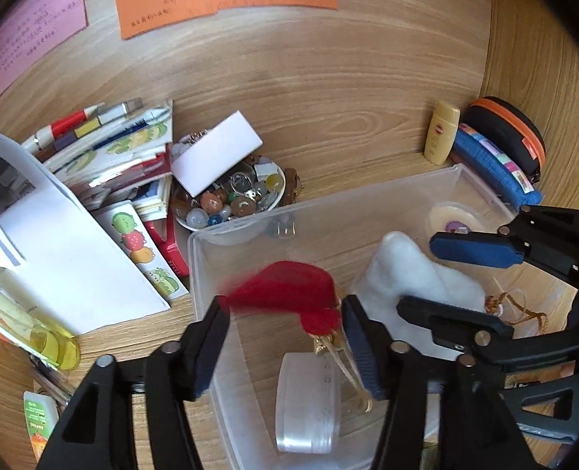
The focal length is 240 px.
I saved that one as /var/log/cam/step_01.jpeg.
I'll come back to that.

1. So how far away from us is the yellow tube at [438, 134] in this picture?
28.7 centimeters.
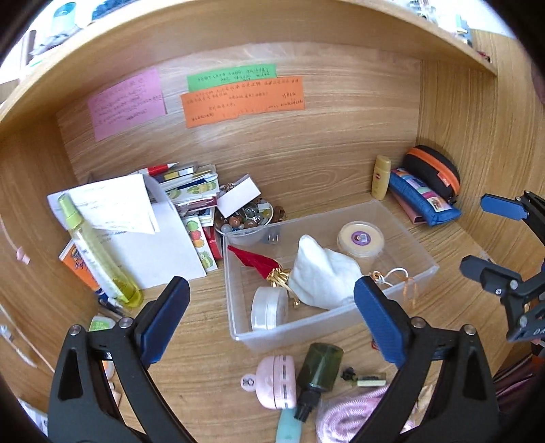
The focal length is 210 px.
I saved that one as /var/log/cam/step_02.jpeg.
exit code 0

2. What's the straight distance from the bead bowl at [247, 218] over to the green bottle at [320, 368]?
25.0 centimeters.
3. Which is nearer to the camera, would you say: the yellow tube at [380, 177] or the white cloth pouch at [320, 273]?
The white cloth pouch.
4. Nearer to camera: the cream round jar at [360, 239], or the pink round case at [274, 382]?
The pink round case.
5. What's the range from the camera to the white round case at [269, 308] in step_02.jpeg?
21.0 centimeters.
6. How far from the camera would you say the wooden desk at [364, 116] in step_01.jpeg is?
27.4 centimeters.
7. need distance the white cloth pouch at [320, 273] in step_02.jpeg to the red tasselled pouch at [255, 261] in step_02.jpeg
8.7 centimeters.
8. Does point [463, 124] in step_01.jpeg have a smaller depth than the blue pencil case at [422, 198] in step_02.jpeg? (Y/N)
Y.
